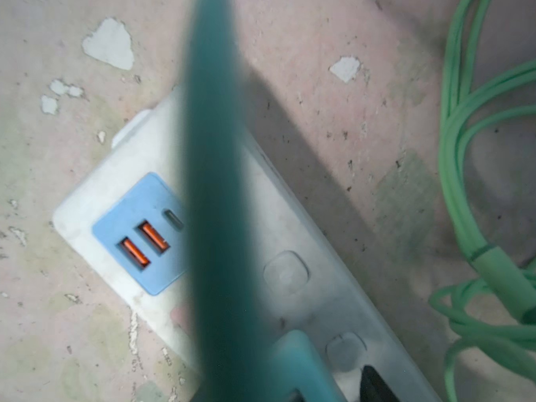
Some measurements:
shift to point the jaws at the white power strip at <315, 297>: 12 mm to the right and 17 mm up.
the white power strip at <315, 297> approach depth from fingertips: 21 mm.
